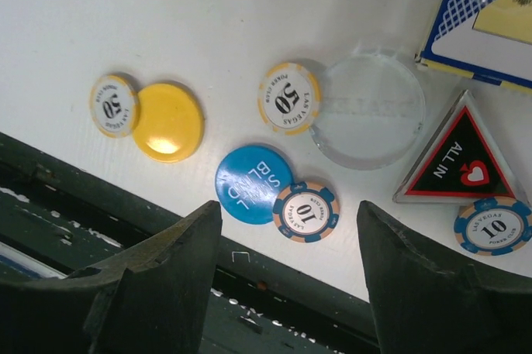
Exercise: find the lateral displacement from the fingertips to the red-black triangle token. Answer: The side-to-side move that centers the gripper on the red-black triangle token is 9.2 cm right.
Relative to my gripper, is the chip at 496,222 on the left or the right? Answer: Measured against the claw, the chip at 496,222 lies right.
How far must the end effector move forward until its tips are level with the chip at 496,222? Answer: Ignoring sideways offset, the chip at 496,222 is ahead of the fingertips along the approach axis by 0.8 cm.
